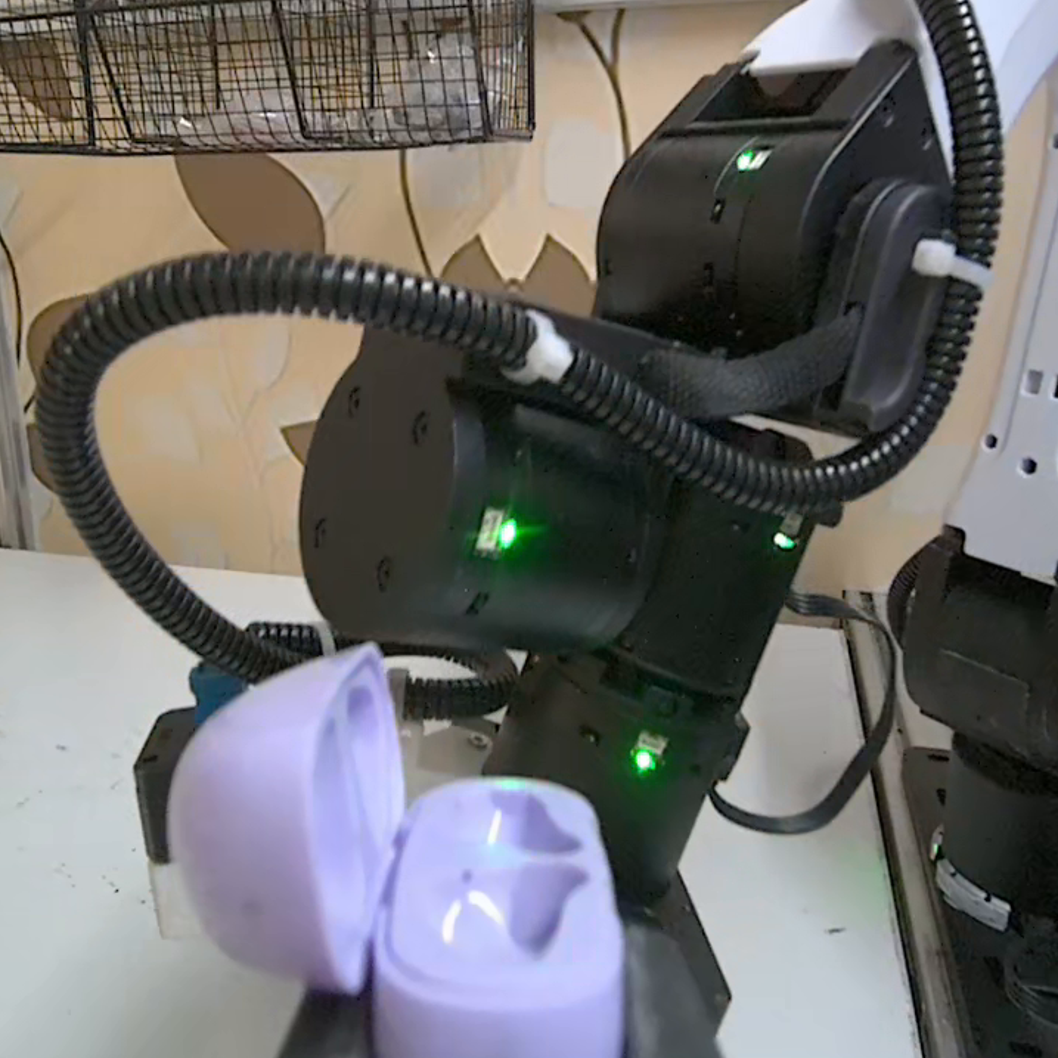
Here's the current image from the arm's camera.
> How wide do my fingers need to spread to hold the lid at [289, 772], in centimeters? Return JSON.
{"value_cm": 2.0}
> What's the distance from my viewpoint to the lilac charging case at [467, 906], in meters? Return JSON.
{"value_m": 0.080}
